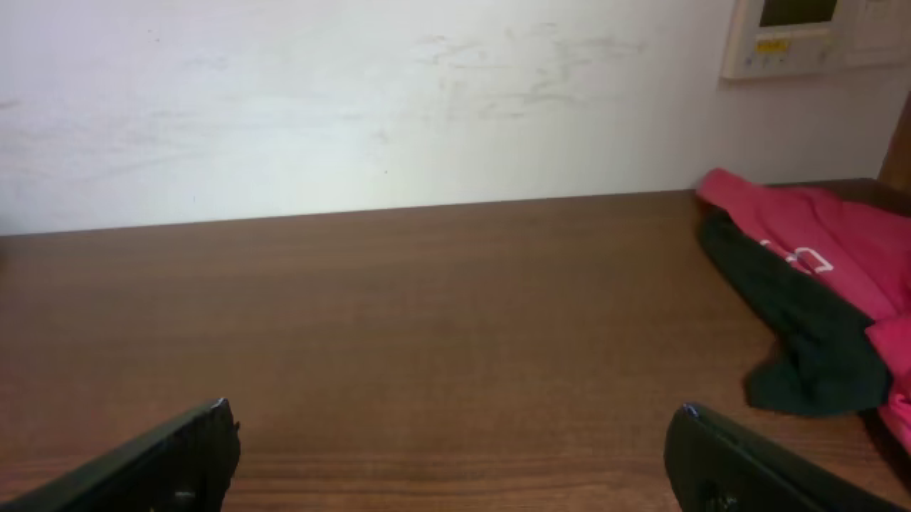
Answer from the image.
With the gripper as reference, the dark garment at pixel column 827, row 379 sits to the right.
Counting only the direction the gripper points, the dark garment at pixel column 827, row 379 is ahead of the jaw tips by 17.4 centimeters.
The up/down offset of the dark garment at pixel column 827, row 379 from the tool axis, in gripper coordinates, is 13.2 centimeters down.
